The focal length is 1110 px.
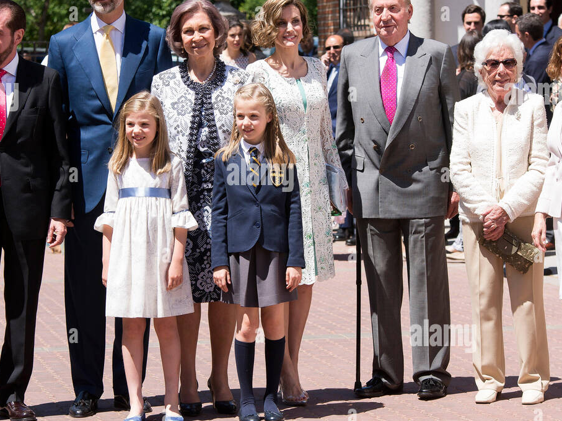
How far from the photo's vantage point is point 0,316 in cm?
904

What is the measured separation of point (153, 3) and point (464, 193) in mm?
34303

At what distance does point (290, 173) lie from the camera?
5.77 metres

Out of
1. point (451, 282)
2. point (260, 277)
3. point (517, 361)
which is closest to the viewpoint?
point (260, 277)

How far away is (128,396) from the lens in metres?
6.07

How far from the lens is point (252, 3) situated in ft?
151

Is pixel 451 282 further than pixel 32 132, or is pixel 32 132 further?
pixel 451 282

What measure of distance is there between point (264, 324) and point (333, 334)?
240 centimetres

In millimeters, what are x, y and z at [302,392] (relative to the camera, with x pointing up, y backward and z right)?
(-1012, -6165, 120)

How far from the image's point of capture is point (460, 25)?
15896 mm

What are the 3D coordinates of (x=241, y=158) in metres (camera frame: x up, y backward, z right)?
(0.27, -5.70, -0.20)

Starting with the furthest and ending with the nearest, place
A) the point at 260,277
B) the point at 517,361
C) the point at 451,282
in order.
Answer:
1. the point at 451,282
2. the point at 517,361
3. the point at 260,277

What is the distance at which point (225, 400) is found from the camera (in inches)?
235

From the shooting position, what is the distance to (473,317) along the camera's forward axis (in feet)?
20.4

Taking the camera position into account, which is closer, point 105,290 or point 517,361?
point 105,290

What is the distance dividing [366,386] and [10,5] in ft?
9.45

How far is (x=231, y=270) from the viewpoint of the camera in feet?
18.8

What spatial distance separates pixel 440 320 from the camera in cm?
631

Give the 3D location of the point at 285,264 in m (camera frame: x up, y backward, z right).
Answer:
(-0.28, -5.76, 0.02)

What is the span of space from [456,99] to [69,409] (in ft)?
9.11

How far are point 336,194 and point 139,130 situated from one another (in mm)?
1288

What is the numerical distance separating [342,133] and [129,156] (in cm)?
141
